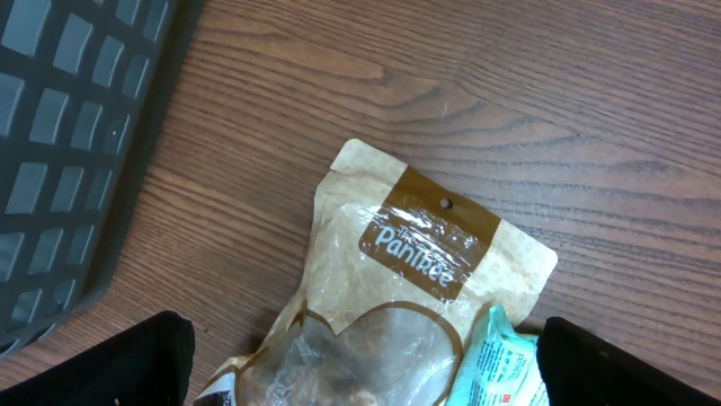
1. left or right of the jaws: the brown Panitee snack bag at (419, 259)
right
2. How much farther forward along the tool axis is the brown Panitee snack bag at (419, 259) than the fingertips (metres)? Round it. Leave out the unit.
0.12
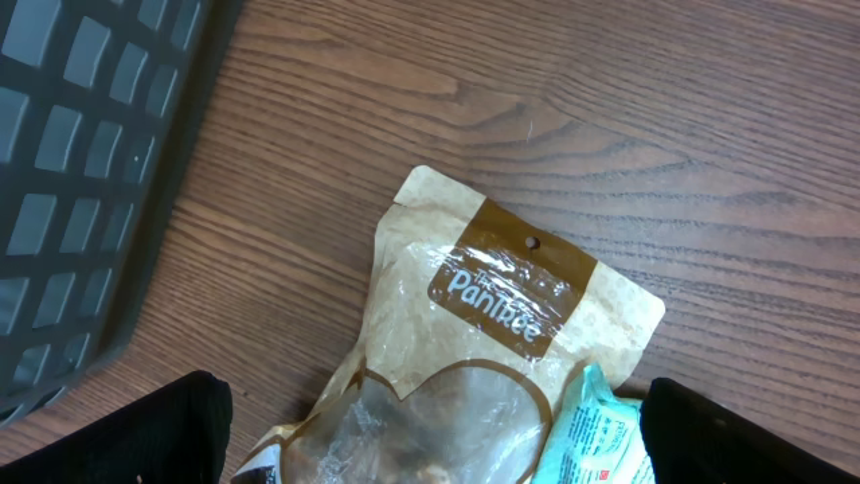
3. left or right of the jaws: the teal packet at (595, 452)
right
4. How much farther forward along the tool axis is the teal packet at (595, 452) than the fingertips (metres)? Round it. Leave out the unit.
0.07
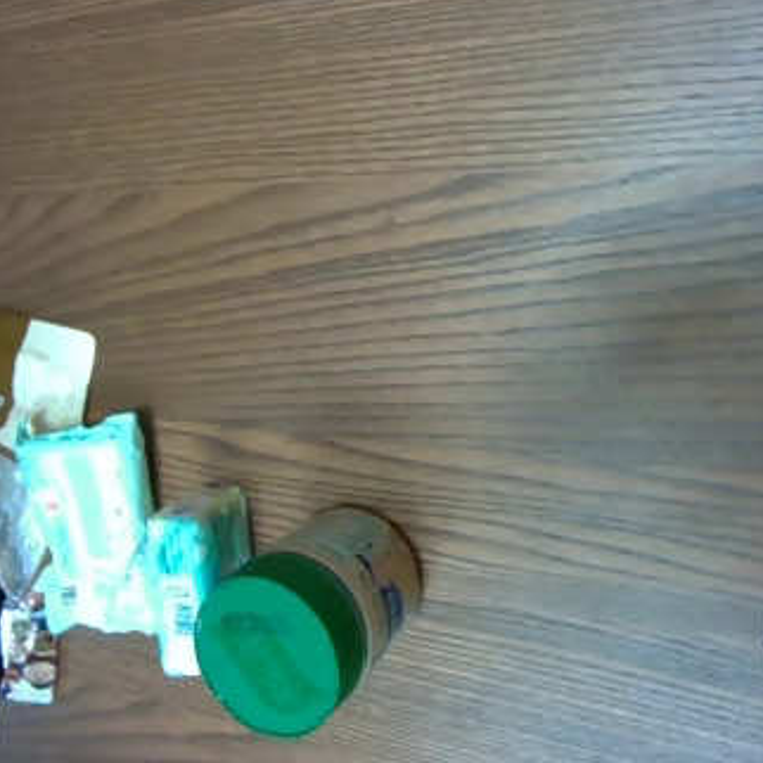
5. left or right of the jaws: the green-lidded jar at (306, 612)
left
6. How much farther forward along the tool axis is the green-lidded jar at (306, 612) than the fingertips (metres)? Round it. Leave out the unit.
0.14
